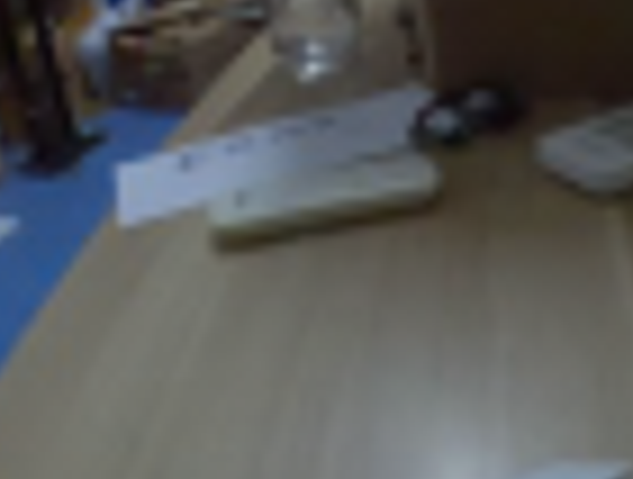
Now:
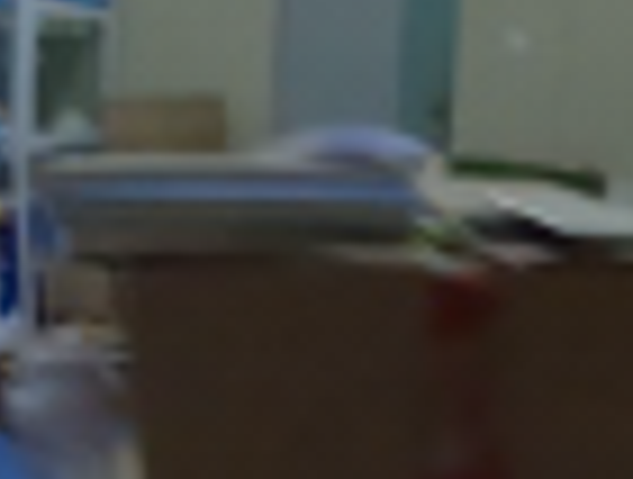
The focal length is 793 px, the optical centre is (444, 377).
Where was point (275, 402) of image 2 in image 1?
out of view
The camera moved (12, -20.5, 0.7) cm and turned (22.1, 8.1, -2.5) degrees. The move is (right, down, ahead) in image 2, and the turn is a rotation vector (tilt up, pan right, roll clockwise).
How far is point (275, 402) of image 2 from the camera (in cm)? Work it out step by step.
Match in image 1: out of view, so can't triangulate
Estimated depth ≈ 45.2 cm
